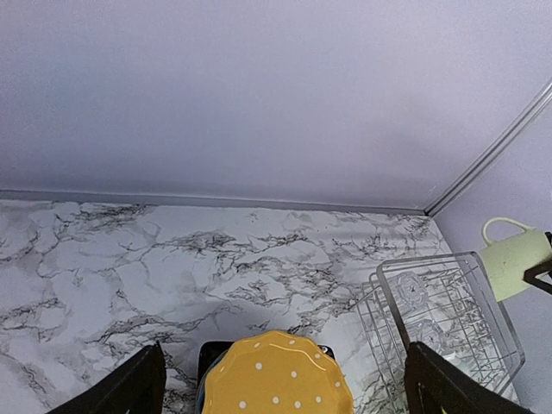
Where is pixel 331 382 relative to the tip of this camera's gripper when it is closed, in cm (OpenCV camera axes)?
(6.3, 16.2, 23.2)

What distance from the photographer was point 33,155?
308mm

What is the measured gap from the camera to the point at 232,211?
50.0cm

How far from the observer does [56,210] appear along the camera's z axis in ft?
1.128

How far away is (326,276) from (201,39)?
1.363 feet

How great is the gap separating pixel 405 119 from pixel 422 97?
54 millimetres

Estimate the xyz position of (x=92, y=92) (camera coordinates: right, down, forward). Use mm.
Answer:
(-230, -147, 284)

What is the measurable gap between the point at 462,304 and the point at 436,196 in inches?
13.40

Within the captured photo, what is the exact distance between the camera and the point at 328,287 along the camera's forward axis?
48.8 cm

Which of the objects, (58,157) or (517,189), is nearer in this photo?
(58,157)

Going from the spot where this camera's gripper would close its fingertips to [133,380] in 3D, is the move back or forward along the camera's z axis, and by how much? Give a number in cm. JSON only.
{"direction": "back", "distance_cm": 2.3}

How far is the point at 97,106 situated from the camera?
0.989 feet

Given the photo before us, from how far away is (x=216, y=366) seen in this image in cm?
25.9

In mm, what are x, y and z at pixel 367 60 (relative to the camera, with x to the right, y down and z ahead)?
(126, -222, 373)

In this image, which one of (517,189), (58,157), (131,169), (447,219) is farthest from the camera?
(447,219)

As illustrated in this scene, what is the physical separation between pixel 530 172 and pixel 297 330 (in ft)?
2.464

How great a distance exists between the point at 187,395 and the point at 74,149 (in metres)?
0.357

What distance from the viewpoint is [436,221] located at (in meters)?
0.870

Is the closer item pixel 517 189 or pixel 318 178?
pixel 318 178

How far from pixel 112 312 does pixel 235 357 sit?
0.166m

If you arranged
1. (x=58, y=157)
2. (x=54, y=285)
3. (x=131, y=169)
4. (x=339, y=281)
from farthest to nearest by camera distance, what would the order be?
(x=339, y=281) > (x=131, y=169) > (x=58, y=157) > (x=54, y=285)

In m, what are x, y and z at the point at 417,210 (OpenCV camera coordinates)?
(0.421, -0.010, 0.839)

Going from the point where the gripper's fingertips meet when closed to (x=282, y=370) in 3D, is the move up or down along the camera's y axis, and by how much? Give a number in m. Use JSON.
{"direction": "down", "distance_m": 0.131}

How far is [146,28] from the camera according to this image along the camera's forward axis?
0.250m

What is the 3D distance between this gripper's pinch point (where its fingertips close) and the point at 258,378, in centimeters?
23.3

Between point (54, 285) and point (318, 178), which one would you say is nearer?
point (54, 285)

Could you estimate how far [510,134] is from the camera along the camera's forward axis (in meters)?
0.631
